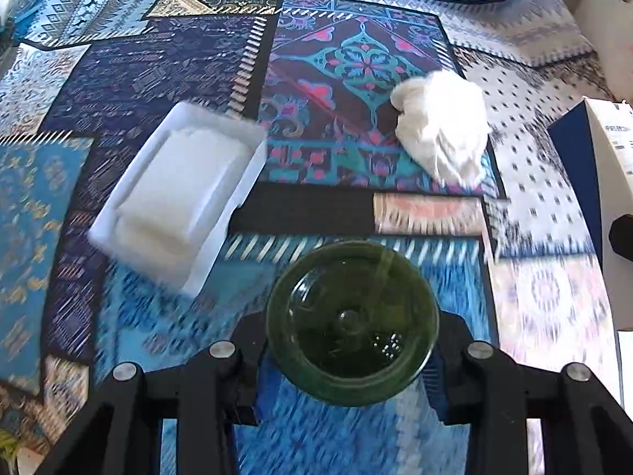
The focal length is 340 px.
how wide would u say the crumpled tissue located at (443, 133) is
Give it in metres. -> My estimate is 0.087 metres.
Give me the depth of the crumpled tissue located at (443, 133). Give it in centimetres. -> That's 24.0 centimetres.
